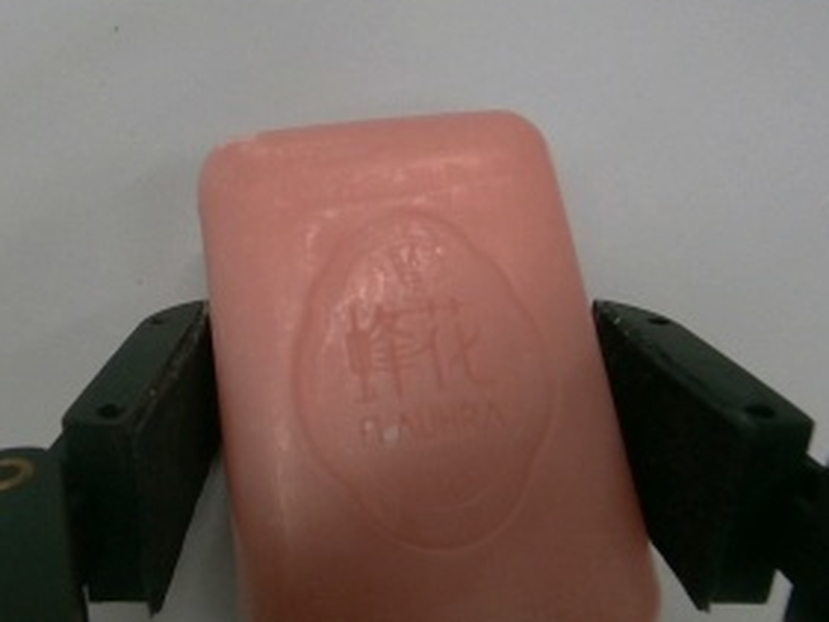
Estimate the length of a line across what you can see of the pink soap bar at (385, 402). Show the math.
Physical size ≈ 4.9 cm
Opposite edges: (222, 422), (602, 376)
Apparent size = √((602 − 222)² + (422 − 376)²) = 383 px
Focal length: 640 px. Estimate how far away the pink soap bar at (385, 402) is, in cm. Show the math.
Depth = focal length × physical size ÷ apparent size = 640 × 4.9 ÷ 383 = 8.2 cm
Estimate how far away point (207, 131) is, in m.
0.12
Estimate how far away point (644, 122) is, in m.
0.13
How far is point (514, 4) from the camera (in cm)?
13.1
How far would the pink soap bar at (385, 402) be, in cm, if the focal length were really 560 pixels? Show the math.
Depth = focal length × physical size ÷ apparent size = 560 × 4.9 ÷ 383 = 7.2 cm
